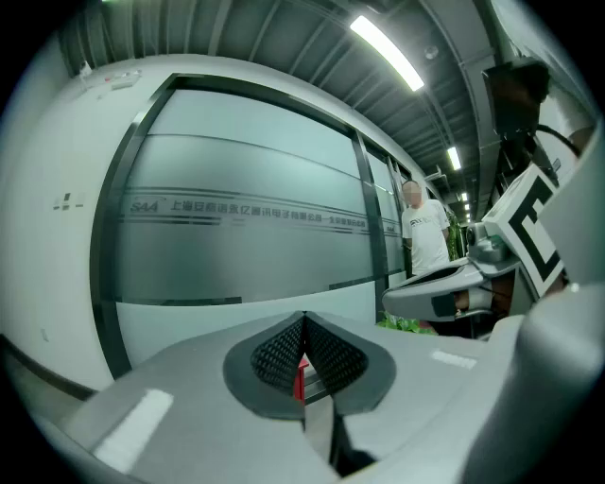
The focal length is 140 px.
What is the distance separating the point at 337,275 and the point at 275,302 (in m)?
0.512

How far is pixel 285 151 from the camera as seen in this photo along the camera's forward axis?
101.6cm

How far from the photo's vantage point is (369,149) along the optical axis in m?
1.684

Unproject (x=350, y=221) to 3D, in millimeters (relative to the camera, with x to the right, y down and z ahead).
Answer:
(428, -175, 1228)

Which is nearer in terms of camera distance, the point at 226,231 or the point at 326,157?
the point at 226,231

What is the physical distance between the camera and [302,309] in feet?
2.935

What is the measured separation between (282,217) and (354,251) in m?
0.702

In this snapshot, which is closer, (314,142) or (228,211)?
(228,211)

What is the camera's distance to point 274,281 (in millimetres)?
839

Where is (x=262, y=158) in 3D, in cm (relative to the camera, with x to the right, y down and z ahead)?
(-28.4, -59.1, 91.2)

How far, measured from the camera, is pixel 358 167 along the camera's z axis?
57.07 inches

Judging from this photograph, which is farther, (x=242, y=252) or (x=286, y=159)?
(x=286, y=159)

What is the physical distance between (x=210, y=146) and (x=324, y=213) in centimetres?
95.1

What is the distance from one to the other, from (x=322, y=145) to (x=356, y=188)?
552mm

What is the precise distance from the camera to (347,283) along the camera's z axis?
111.2cm

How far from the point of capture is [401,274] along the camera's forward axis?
5.147 feet

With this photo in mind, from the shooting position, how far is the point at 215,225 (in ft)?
2.364

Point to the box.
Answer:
(300,380)
